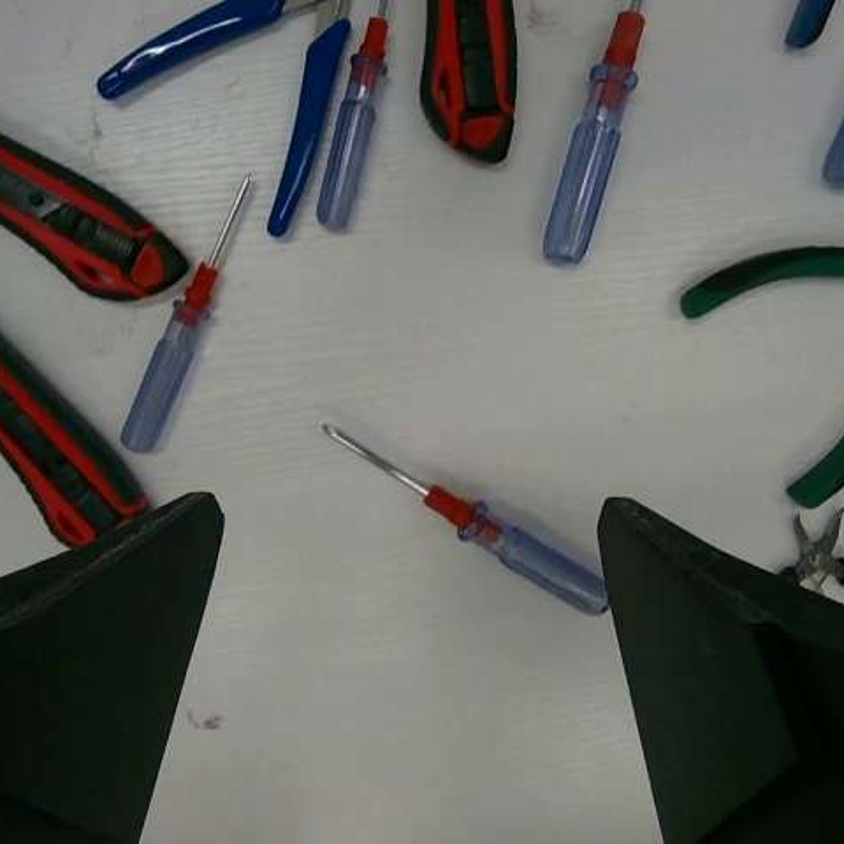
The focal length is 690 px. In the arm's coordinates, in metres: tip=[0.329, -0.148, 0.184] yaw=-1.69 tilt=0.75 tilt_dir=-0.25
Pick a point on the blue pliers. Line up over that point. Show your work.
Blue pliers: at (190, 36)
Going straight down, the gripper lands at: (379, 420)
Gap right in the image ~ -0.074 m
Gap up in the image ~ 0.156 m
Image right, in the arm's axes = (cos(yaw), sin(yaw)) = (cos(-1.69), sin(-1.69)) = (-0.119, -0.993)
Image up, in the arm's axes = (-sin(yaw), cos(yaw)) = (0.993, -0.119)
Move = gap right * image right + gap up * image up = -0.074 * (-0.119, -0.993) + 0.156 * (0.993, -0.119) = (0.164, 0.055) m
Target = tip + move = (0.329, -0.148) + (0.164, 0.055) = (0.493, -0.093) m
Length of the move = sqrt(0.164**2 + 0.055**2) = 0.173 m
Lined up to begin with (within 0.02 m)? 0.173 >= 0.02, so no
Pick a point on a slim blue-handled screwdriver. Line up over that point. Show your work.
Slim blue-handled screwdriver: at (593, 145)
Going straight down, the gripper lands at: (379, 420)
Gap right in the image ~ 0.089 m
Gap up in the image ~ 0.117 m
Image right, in the arm's axes = (cos(yaw), sin(yaw)) = (cos(-1.69), sin(-1.69)) = (-0.119, -0.993)
Image up, in the arm's axes = (-sin(yaw), cos(yaw)) = (0.993, -0.119)
Move = gap right * image right + gap up * image up = 0.089 * (-0.119, -0.993) + 0.117 * (0.993, -0.119) = (0.106, -0.102) m
Target = tip + move = (0.329, -0.148) + (0.106, -0.102) = (0.435, -0.250) m
Length of the move = sqrt(0.106**2 + (-0.102)**2) = 0.147 m
Lined up to begin with (within 0.02 m)? 0.147 >= 0.02, so no
